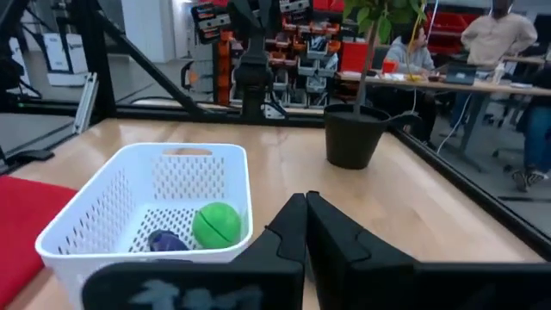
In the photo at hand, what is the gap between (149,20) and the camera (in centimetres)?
421.2

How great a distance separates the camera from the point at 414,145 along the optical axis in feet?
2.02

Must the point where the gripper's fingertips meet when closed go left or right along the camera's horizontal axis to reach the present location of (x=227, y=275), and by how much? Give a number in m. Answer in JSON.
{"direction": "left", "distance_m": 0.017}

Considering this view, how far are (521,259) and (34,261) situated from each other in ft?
1.71

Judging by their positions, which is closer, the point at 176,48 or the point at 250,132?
the point at 250,132

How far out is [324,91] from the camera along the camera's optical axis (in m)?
2.16

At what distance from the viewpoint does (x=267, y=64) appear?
0.66 meters

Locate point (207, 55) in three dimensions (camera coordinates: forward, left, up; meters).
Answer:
(2.583, 0.648, 0.929)

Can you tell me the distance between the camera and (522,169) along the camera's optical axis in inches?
95.33

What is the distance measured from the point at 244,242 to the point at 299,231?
14.3 cm

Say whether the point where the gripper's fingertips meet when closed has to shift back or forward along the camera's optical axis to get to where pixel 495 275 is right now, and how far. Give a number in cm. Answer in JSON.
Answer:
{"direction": "back", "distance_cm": 7.5}

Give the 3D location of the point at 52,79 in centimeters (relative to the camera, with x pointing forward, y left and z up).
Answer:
(343.2, 280.3, 94.3)

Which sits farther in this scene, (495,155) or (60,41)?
(60,41)

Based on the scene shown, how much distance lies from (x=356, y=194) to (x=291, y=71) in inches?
72.64

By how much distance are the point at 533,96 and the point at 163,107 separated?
278.0 cm

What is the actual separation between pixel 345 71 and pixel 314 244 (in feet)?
7.27

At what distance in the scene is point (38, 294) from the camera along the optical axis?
242 mm

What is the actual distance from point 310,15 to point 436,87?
1.95 m

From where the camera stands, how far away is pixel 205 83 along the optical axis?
2717mm

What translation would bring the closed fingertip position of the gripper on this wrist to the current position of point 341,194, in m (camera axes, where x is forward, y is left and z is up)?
(0.322, -0.090, -0.042)

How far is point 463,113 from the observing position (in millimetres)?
2961

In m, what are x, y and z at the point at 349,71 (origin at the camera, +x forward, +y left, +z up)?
(2.133, -0.565, 0.641)

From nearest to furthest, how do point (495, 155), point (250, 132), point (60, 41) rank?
1. point (250, 132)
2. point (495, 155)
3. point (60, 41)

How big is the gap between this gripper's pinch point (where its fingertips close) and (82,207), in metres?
0.22

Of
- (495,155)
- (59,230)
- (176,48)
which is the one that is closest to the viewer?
(59,230)

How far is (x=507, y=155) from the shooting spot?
2.71 meters

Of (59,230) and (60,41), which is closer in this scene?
(59,230)
